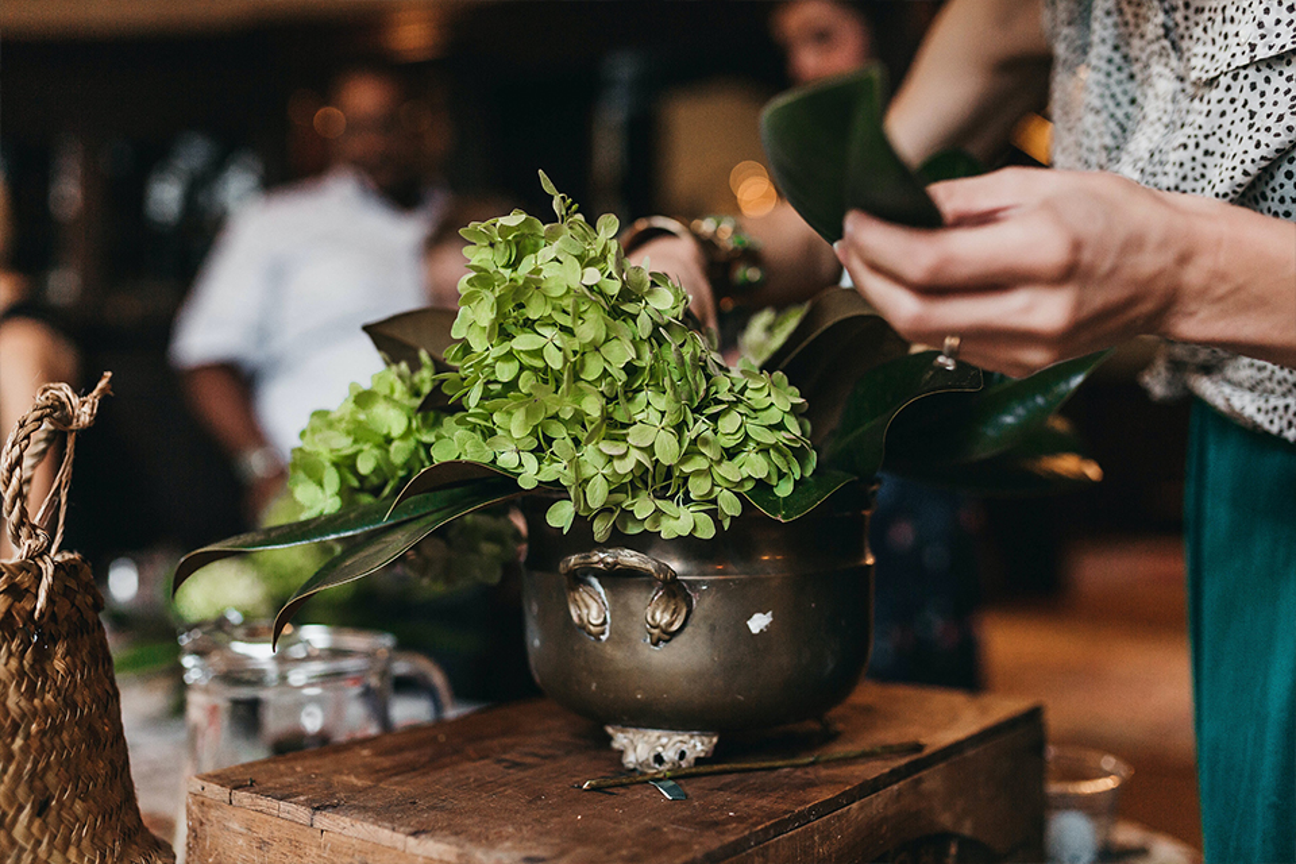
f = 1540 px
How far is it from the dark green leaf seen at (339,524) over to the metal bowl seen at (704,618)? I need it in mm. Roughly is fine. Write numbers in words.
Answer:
two hundred sixteen millimetres
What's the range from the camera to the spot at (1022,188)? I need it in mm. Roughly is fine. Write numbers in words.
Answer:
six hundred eighty-six millimetres
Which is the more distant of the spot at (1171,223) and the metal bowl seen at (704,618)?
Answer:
the metal bowl seen at (704,618)
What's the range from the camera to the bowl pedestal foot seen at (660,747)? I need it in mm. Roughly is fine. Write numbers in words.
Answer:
nine hundred one millimetres
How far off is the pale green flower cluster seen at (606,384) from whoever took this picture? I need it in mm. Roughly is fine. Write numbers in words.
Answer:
eight hundred twenty-eight millimetres
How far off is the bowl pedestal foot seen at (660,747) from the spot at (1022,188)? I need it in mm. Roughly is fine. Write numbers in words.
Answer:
three hundred ninety-six millimetres
